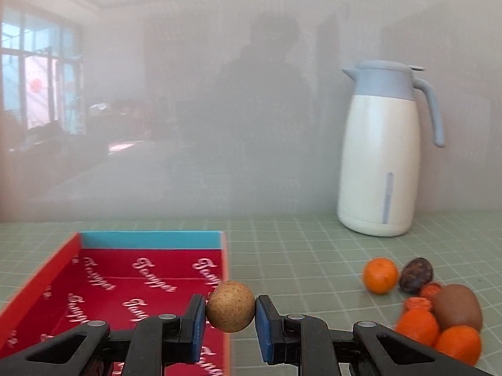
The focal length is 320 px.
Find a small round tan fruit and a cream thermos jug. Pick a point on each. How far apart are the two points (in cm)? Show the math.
Small round tan fruit: pixel (230, 306), depth ~ 13.0 cm
Cream thermos jug: pixel (382, 152), depth ~ 42.0 cm
Offset in the image plane ~ 25.9 cm
Depth offset = 42.0 - 13.0 = 29.0 cm
Distance = sqrt(offset in the image plane**2 + depth offset**2) = sqrt(25.9**2 + 29.0**2) = 38.9 cm
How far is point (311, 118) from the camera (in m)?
0.53
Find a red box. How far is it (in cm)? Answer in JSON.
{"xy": [128, 285], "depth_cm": 34.2}
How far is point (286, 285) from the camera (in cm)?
34.9
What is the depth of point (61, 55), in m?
0.48
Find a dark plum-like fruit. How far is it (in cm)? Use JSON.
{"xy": [415, 273], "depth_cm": 30.8}
